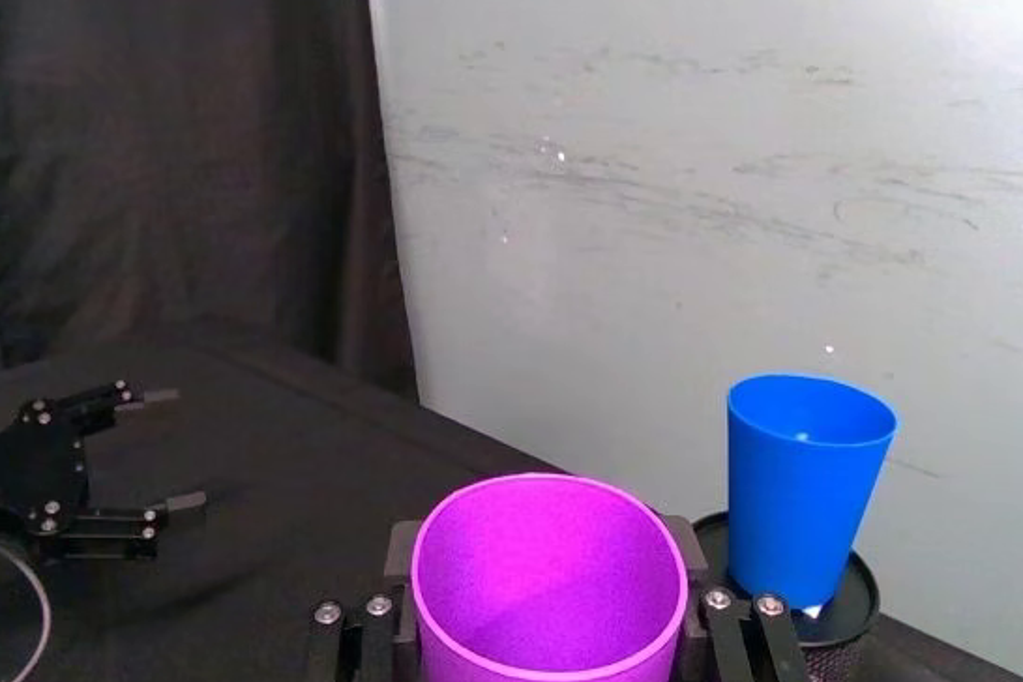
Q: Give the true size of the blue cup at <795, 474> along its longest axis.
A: 9.6 cm
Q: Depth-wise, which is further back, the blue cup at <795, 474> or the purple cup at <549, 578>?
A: the blue cup
